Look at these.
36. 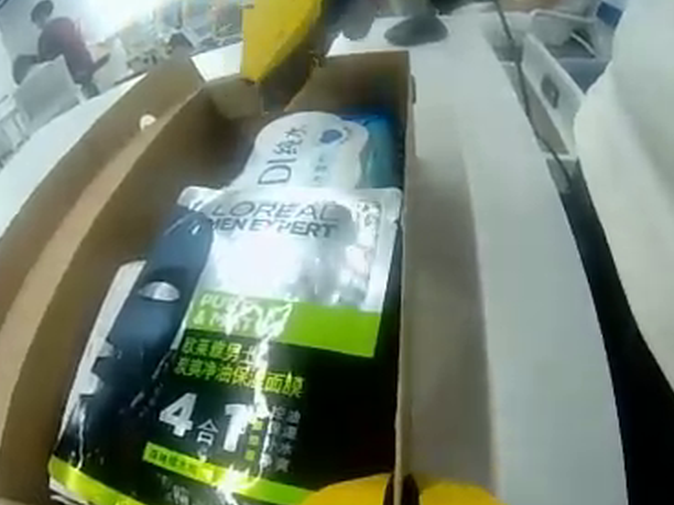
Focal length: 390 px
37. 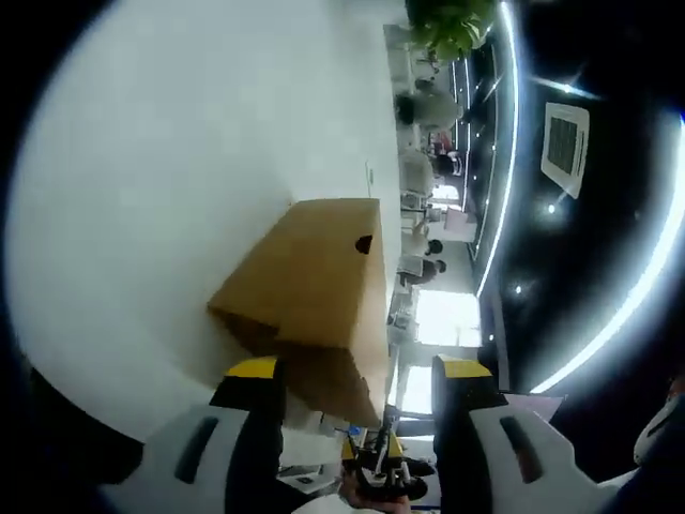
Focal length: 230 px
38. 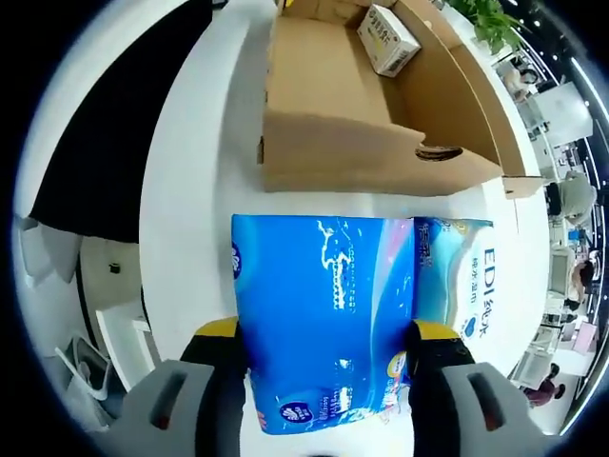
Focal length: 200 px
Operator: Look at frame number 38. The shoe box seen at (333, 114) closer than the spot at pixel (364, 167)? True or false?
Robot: true
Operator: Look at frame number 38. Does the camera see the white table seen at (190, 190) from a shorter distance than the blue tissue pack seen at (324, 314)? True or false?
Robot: false
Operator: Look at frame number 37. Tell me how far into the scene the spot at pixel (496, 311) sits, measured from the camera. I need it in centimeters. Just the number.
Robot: 394.7
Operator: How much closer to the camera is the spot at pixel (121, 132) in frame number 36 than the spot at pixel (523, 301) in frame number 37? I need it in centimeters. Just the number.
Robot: 282.2
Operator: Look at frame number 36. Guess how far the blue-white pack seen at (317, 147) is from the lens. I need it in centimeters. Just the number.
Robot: 20.8
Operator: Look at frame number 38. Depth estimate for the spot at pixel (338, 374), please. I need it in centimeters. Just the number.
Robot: 7.2
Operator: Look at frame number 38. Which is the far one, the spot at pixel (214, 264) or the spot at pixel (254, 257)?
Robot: spot at pixel (214, 264)
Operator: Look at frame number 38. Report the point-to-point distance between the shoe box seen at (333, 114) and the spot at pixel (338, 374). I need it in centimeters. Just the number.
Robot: 10.1
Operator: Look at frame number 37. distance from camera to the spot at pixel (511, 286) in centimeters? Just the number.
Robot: 355.9
